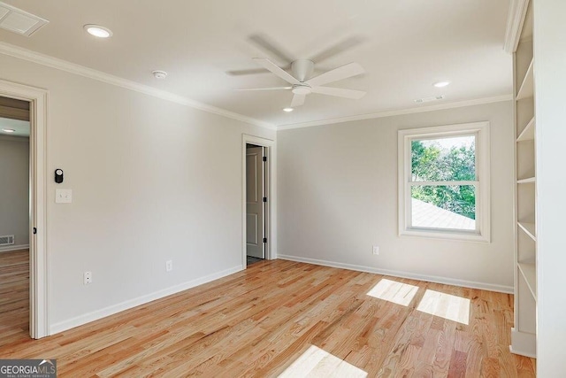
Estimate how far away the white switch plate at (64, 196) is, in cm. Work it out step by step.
Opposite edges: (55, 196), (72, 196)
Actual size ≈ 15.3 cm
Apparent size = 72 - 55 = 17 px
Focal length ≈ 310 px
Depth = focal length * actual size / apparent size = 310 * 15.3 / 17 = 279.0 cm
